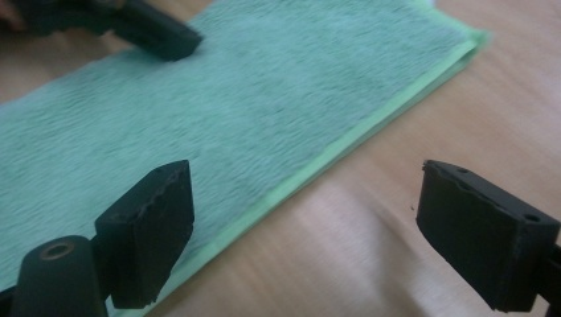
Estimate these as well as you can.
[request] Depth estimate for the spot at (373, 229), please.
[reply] 4.6 in.
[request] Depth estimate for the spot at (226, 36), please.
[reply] 6.4 in.
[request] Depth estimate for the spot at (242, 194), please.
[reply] 4.9 in.
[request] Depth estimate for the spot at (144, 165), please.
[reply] 5.2 in.
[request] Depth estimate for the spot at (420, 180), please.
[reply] 5.0 in.
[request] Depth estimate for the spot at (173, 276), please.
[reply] 4.4 in.
